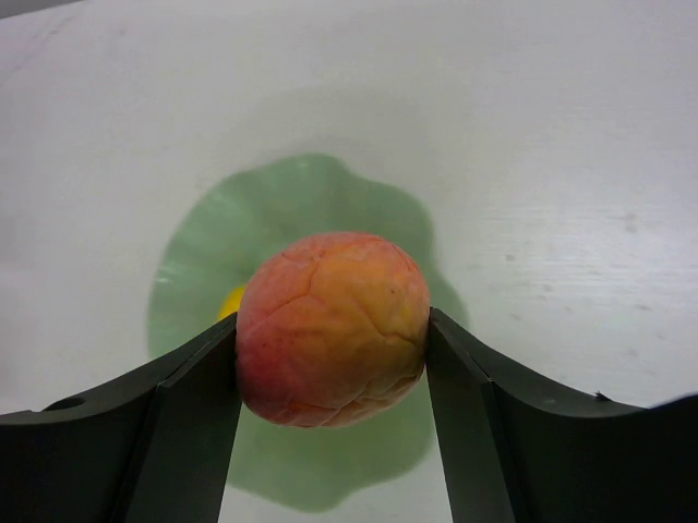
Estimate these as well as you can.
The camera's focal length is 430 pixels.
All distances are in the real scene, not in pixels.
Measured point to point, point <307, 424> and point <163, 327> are 25 cm apart.
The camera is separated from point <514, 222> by 29 cm.
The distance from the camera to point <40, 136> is 43 cm.
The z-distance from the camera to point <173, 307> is 33 cm.
